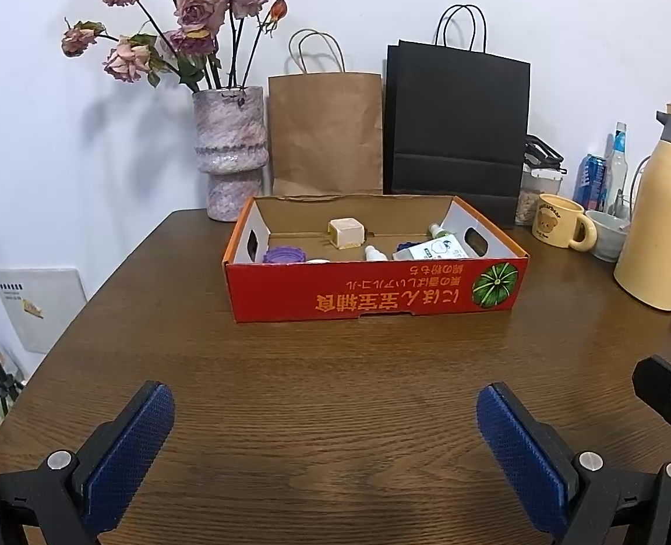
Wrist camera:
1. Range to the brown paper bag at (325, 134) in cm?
60.2 cm
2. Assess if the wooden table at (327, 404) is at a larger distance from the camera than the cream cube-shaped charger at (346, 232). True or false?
False
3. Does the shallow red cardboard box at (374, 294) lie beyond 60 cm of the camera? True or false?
False
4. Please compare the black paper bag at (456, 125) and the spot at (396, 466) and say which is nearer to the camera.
The spot at (396, 466)
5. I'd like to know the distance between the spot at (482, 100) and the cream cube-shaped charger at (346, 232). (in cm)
34.0 cm
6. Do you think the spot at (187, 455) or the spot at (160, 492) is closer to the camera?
The spot at (160, 492)
